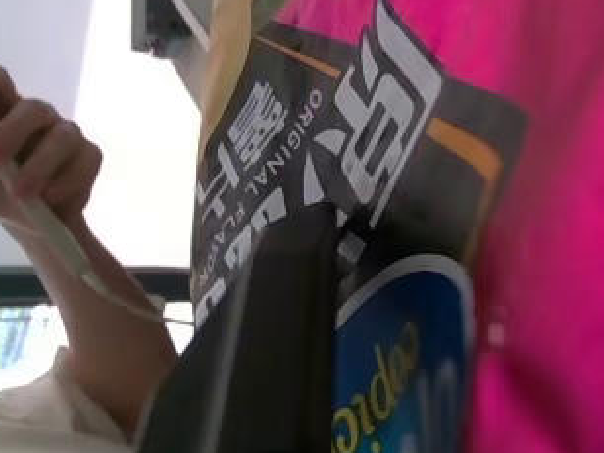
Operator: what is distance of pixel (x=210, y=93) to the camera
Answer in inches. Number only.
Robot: 6.3
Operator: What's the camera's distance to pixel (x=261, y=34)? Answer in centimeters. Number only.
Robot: 14.3
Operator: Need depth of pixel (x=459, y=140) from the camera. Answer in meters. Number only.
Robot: 0.088
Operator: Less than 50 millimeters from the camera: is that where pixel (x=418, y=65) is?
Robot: no
